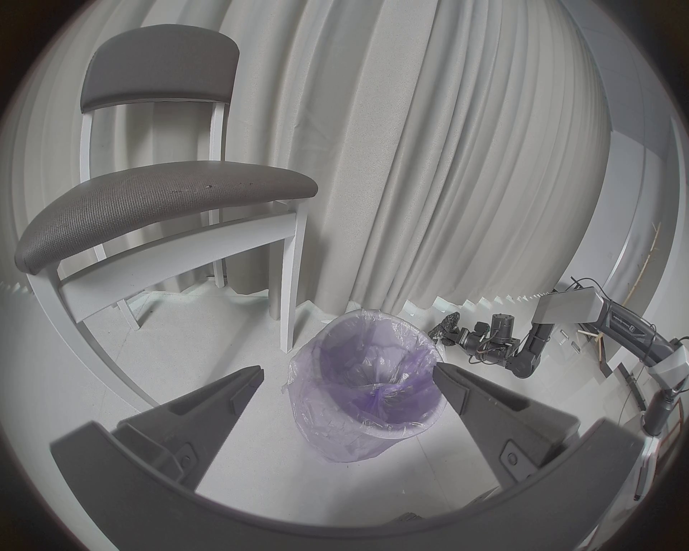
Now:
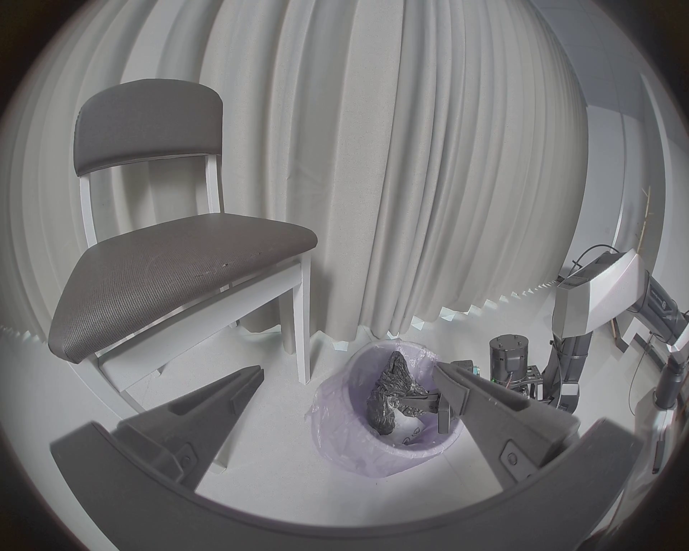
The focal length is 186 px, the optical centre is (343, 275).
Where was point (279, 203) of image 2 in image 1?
[283, 153]
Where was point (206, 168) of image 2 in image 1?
[212, 115]
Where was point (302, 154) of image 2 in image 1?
[314, 106]
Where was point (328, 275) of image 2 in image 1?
[324, 241]
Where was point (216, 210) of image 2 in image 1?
[217, 158]
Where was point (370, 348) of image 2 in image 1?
[354, 315]
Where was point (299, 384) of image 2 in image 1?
[280, 351]
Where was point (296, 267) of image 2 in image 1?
[291, 216]
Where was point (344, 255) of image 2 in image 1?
[344, 222]
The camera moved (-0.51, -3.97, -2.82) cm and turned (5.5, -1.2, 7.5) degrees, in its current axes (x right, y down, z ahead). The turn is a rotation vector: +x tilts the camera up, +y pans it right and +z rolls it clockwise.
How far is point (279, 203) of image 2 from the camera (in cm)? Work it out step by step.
Match in image 1: (283, 153)
Lens distortion: too large to triangulate
Depth by eye ≈ 37.3 cm
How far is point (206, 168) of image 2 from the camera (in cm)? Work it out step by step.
Match in image 1: (212, 115)
Lens distortion: too large to triangulate
Depth by eye ≈ 40.4 cm
